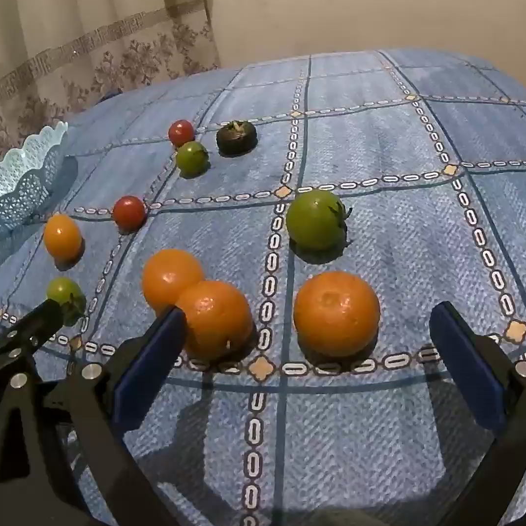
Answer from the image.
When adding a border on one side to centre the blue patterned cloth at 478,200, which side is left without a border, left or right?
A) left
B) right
A) left
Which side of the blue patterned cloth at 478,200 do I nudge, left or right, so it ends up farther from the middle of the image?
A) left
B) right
A) left
